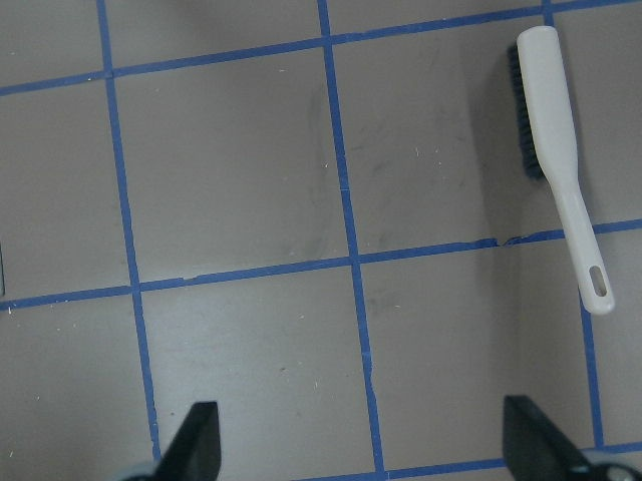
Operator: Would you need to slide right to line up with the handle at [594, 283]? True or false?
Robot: true
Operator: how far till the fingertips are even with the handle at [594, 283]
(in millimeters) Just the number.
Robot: 256
